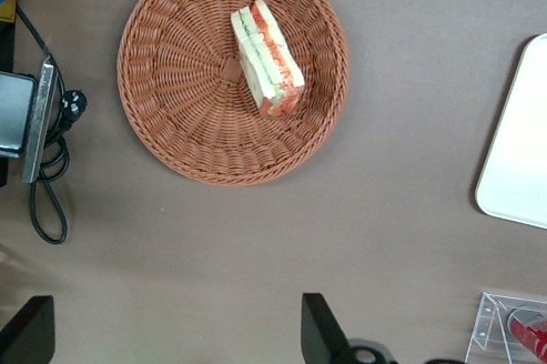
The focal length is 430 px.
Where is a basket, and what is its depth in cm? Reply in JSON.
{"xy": [173, 77], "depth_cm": 58.2}
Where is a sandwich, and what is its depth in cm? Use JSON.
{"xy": [266, 59], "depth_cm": 49.4}
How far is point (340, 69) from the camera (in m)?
0.539
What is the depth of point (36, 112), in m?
0.520
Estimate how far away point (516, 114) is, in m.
0.595
